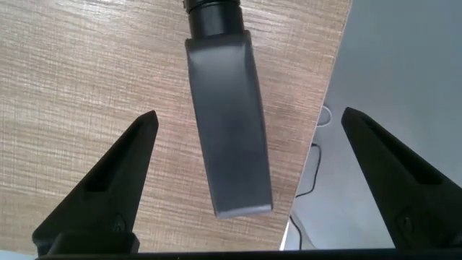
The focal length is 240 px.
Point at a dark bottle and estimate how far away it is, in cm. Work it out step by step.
Pixel: (230, 130)
Opposite edges: (195, 111), (261, 100)
Span in pixels = √((261 - 195)² + (111 - 100)²) = 67 px
True span ≈ 3.5 cm
Distance = focal length · true span / span in pixels = 240 · 3.5 / 67 = 12.5 cm
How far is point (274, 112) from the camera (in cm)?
18.5
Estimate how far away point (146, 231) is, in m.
0.20
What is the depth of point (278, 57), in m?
0.18
